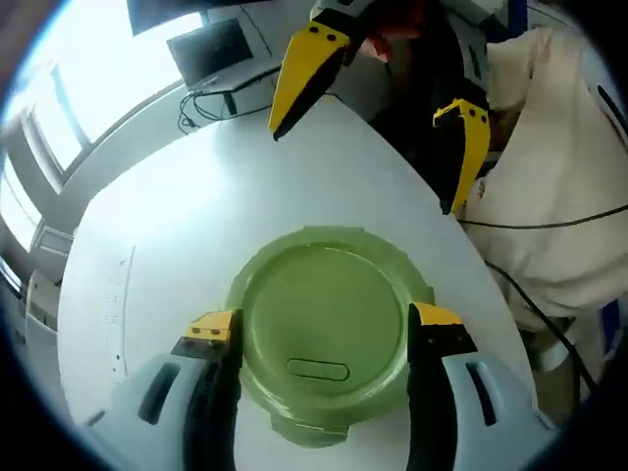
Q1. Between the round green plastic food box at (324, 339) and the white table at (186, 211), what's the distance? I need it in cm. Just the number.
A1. 34.1

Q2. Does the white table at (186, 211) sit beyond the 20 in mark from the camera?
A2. No

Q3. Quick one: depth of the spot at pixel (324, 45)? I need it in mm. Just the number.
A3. 62

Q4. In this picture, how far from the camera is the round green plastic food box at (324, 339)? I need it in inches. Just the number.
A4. 5.3

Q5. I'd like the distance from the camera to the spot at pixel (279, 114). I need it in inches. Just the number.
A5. 3.2

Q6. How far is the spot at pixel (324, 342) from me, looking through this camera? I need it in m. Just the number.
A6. 0.132

